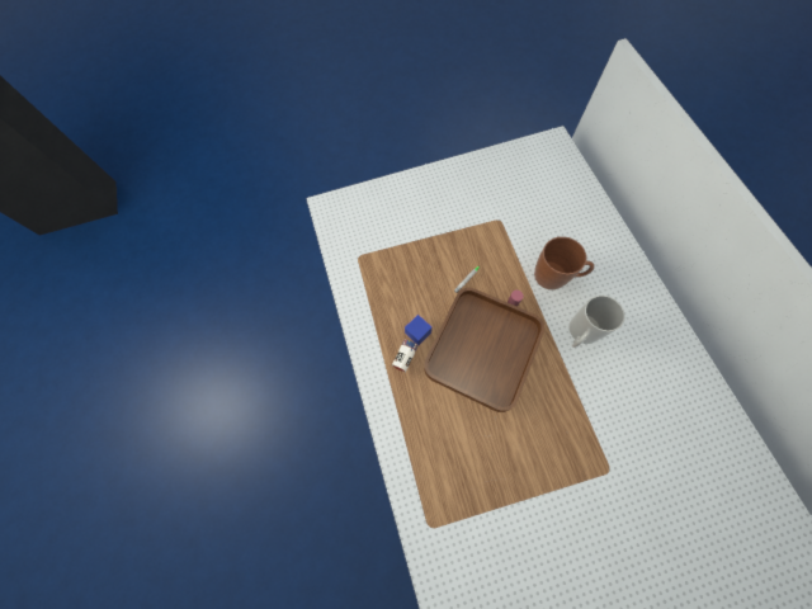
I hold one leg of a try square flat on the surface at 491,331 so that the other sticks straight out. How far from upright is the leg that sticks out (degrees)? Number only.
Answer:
0
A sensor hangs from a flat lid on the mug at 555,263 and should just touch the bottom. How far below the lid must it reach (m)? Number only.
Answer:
0.096
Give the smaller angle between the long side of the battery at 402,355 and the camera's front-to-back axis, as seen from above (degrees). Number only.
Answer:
30
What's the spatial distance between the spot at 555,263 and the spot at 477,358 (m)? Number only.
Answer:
0.301
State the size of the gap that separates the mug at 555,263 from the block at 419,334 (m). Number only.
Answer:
0.267
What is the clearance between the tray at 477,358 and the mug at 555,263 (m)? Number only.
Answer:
0.078
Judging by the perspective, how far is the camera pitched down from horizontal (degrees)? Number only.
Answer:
68
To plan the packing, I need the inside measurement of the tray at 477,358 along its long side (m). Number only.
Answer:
0.208
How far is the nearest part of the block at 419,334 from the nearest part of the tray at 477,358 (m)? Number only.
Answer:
0.016
